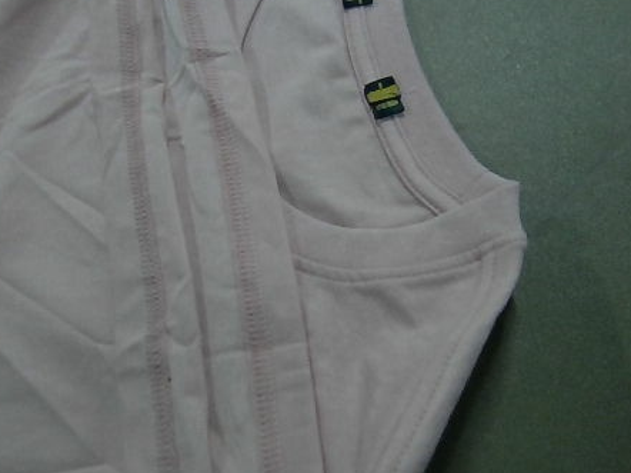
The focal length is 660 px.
Prompt: Guess how far point x=380, y=106 is from the lens. Tell me briefly.
Response: About 25.4 cm.

Prompt: Along the viewing direction, how far away is point x=123, y=397? Tell me briefly.
Response: The camera is 22.5 cm from point x=123, y=397.

Prompt: Depth to point x=360, y=67, please. Tell me briefly.
Response: Roughly 26.3 cm from the viewpoint.

Prompt: What's the distance between point x=157, y=440 and point x=397, y=403? Tell me briefly.
Response: My estimate is 8.0 cm.

Prompt: How much distance separates the camera from point x=157, y=440? Tell me briefly.
Response: 21.5 cm from the camera.

Prompt: Estimate, in the real 3D scene, the distance from point x=123, y=397 to point x=463, y=386. Tell me briefly.
Response: My estimate is 11.4 cm.

